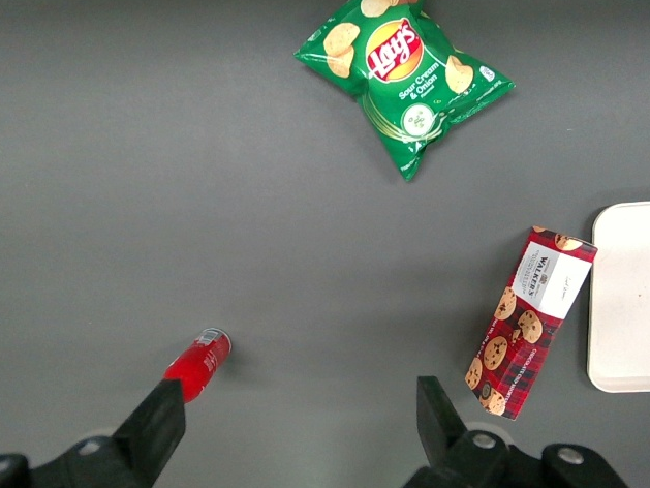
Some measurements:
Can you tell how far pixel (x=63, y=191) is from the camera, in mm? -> ~577 mm
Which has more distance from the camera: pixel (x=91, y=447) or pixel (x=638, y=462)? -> Pixel (x=638, y=462)
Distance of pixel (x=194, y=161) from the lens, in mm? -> ~556 mm
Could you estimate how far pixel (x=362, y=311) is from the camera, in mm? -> ~575 mm
